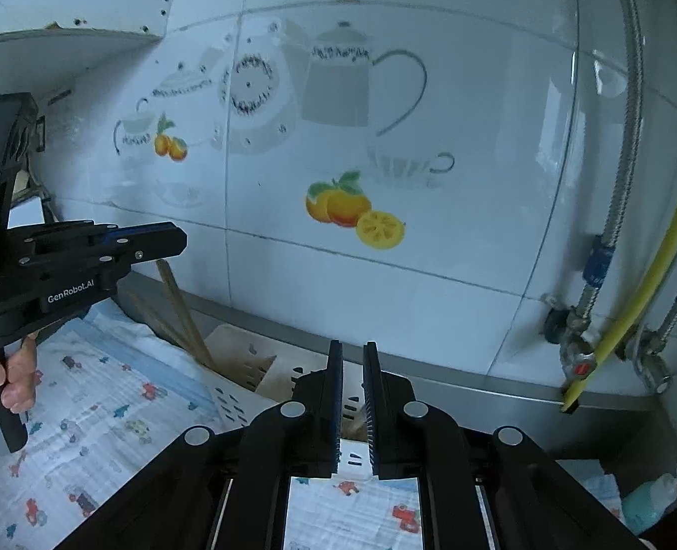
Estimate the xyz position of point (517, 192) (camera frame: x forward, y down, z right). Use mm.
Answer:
(230, -72, 156)

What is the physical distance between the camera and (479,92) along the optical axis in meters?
0.205

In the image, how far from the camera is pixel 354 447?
0.818 feet

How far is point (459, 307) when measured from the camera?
29.2cm

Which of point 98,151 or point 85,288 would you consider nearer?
point 85,288

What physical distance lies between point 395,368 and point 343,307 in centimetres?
9.0

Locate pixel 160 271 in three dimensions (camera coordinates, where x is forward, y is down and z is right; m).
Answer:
(0.205, -0.002, -0.135)

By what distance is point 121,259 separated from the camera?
13.0 cm

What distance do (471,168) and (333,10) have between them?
19.5cm

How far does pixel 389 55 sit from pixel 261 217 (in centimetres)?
20.6

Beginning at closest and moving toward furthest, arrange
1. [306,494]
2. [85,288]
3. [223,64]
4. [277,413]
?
[277,413]
[85,288]
[223,64]
[306,494]

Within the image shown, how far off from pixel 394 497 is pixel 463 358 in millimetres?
181

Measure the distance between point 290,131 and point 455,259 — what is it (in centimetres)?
19.8

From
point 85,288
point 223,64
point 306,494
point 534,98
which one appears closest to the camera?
point 85,288

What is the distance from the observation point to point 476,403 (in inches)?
12.10

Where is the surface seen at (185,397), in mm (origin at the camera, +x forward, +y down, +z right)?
(369, 170, -215)

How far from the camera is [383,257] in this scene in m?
0.296

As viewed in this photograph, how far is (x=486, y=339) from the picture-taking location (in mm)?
297

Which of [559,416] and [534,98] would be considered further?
[559,416]

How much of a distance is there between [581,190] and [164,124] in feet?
1.510

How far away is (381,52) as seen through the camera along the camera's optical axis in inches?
8.44

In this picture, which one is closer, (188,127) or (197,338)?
(197,338)

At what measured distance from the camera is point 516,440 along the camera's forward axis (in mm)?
61
